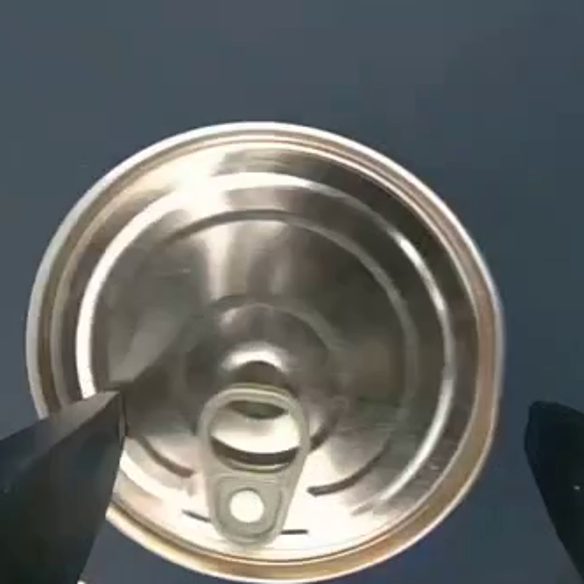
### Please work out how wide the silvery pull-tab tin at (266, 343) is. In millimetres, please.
86

